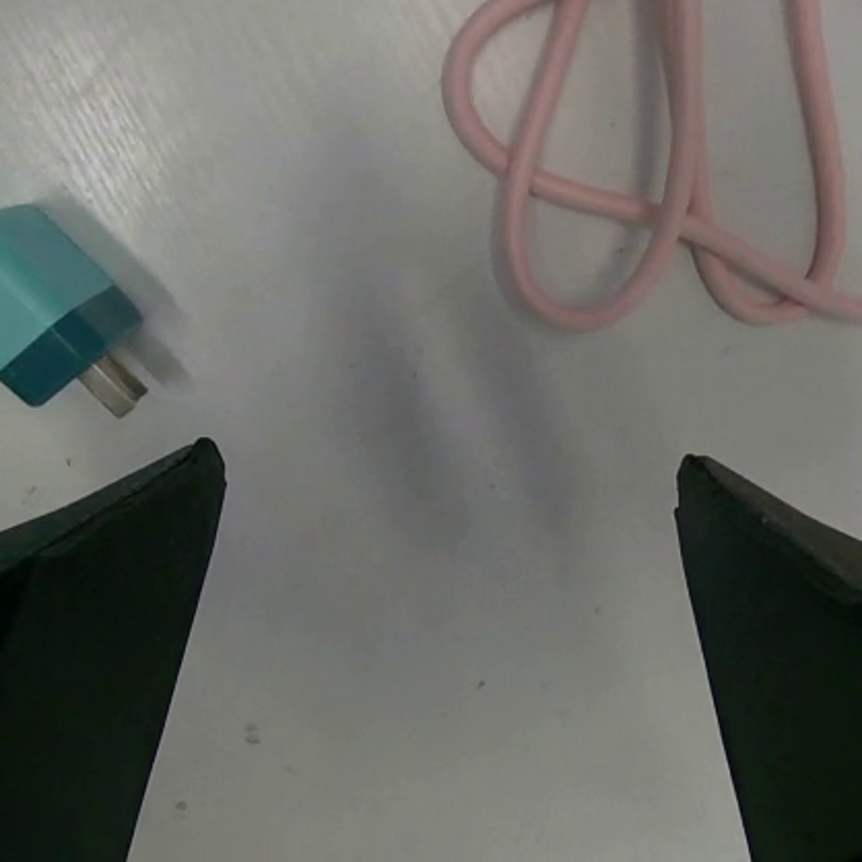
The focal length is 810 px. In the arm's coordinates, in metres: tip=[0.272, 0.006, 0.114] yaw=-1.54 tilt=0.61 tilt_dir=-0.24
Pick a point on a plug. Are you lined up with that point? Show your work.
Plug: pixel (9, 283)
Where the gripper would land if lowered vertically: (400, 327)
Offset right in the image ≈ -0.097 m
Offset up in the image ≈ 0.023 m
Image right, in the arm's axes = (cos(yaw), sin(yaw)) = (cos(-1.54), sin(-1.54)) = (0.031, -1.000)
Image up, in the arm's axes = (-sin(yaw), cos(yaw)) = (1.000, 0.031)
Move = offset right × image right + offset up × image up = -0.097 × (0.031, -1.000) + 0.023 × (1.000, 0.031) = (0.020, 0.098) m
Goal = tip + move = (0.272, 0.006) + (0.020, 0.098) = (0.292, 0.104) m
Distance to move = √(0.020² + 0.098²) = 0.100 m
Lined up (within 0.02 m)? 0.100 ≥ 0.02, so no
